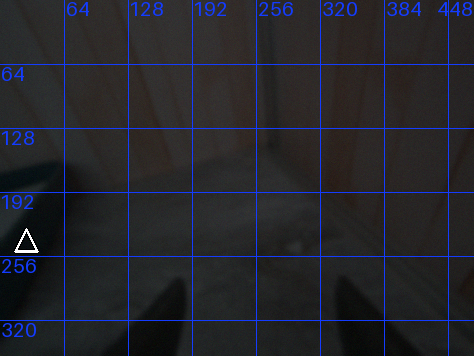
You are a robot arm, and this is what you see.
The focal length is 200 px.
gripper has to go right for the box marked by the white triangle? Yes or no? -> No.
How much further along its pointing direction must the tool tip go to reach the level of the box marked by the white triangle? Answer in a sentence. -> Counting only the direction the gripper points, the box marked by the white triangle is ahead of the jaw tips by 129 mm.
